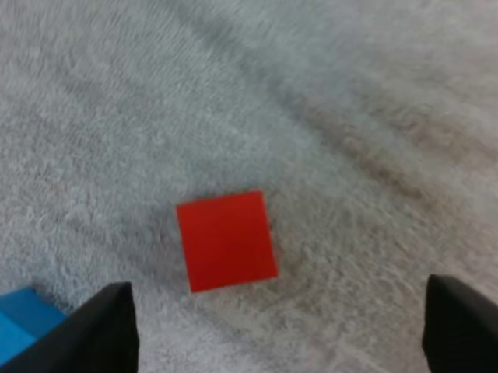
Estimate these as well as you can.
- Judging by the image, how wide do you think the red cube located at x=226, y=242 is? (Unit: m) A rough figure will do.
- about 0.04 m
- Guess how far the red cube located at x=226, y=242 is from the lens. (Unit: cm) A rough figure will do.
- about 21 cm
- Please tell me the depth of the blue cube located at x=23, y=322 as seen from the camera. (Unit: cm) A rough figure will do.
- about 21 cm
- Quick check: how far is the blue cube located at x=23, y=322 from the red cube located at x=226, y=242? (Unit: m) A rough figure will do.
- about 0.09 m
